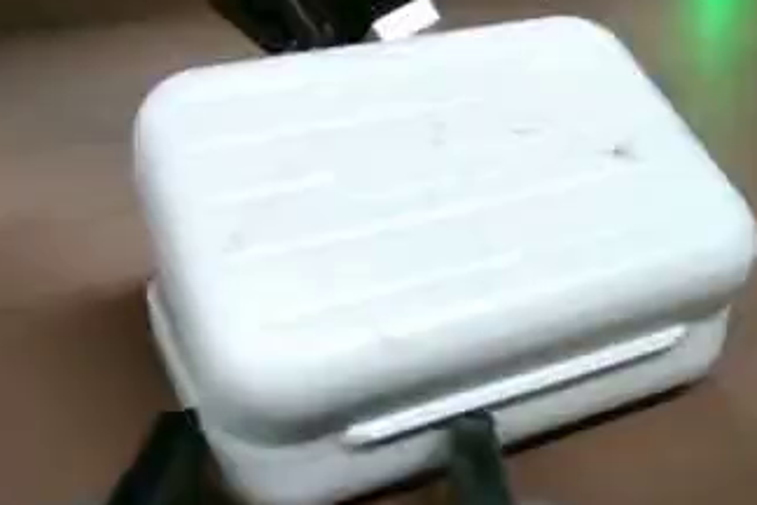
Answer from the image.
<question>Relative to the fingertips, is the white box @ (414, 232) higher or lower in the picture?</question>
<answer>Higher</answer>
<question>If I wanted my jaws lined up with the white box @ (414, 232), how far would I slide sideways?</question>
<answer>Right by 0.6in</answer>
